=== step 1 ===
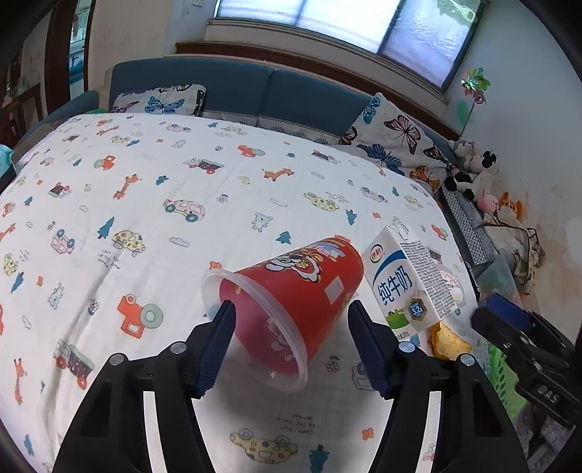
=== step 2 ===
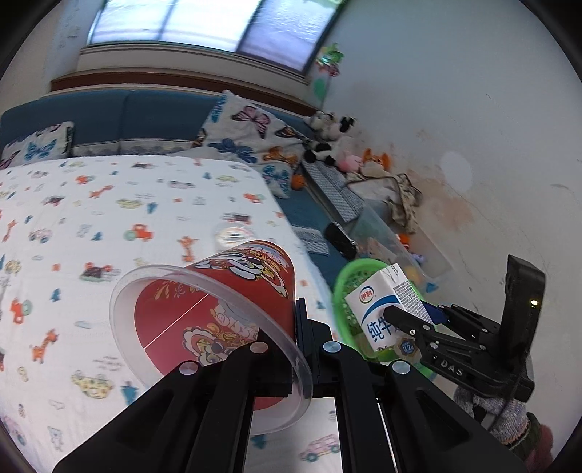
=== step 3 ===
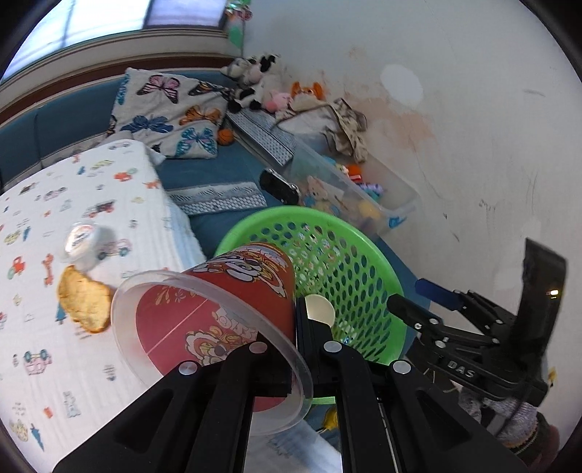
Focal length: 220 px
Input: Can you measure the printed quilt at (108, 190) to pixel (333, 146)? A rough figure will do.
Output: Around 80 cm.
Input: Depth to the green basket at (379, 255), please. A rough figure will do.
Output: Around 34 cm.
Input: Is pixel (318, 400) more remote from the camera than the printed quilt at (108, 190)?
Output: Nope.
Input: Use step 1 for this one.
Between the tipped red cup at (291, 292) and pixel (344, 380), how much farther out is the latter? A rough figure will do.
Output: Around 5 cm.
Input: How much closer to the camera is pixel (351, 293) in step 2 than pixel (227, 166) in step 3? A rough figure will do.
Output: 66 cm.
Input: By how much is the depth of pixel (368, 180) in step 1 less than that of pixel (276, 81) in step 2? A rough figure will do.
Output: 116 cm.
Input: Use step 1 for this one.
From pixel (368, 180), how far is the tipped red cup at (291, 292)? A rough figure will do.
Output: Around 34 cm.
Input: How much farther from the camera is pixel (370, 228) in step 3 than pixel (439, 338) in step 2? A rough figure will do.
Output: 51 cm.
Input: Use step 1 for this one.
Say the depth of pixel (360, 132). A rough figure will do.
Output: Around 93 cm.
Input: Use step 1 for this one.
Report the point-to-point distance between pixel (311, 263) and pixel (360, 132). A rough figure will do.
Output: Around 101 cm.
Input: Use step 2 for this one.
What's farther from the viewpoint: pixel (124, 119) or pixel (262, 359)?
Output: Pixel (124, 119).
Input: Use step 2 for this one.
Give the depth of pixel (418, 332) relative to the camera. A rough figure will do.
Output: Around 16 cm.
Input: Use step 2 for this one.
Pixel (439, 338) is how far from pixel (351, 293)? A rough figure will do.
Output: Around 12 cm.
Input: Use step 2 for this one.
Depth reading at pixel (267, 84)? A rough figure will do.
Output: Around 153 cm.
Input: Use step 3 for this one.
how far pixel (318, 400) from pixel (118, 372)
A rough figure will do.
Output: Around 19 cm.
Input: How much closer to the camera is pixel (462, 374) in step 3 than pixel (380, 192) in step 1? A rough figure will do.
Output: 28 cm.
